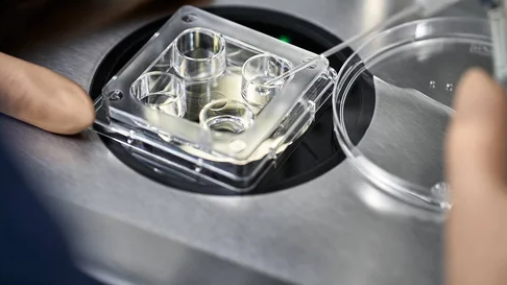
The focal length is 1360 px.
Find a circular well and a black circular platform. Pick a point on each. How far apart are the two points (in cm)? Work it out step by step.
Circular well: at (161, 93), depth ≈ 49.4 cm
Black circular platform: at (303, 150), depth ≈ 47.5 cm
Difference across the image ≈ 5.5 cm
Depth difference = 49.4 - 47.5 = 1.9 cm
Total distance = sqrt(difference across the image^2 + depth difference^2) = sqrt(5.5^2 + 1.9^2) = 5.8 cm
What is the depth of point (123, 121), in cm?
47.6
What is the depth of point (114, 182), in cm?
46.3
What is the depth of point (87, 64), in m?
0.509
